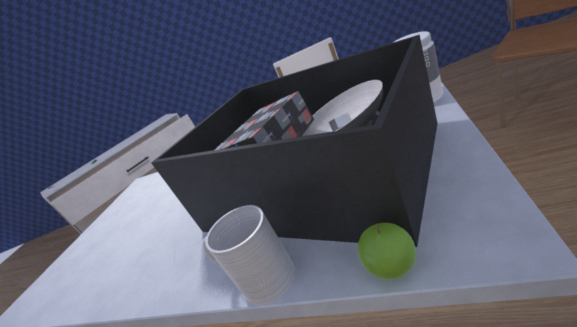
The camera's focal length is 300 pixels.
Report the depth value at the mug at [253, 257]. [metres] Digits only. 0.355
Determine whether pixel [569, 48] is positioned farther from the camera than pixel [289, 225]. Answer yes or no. yes
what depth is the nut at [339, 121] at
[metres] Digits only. 0.499
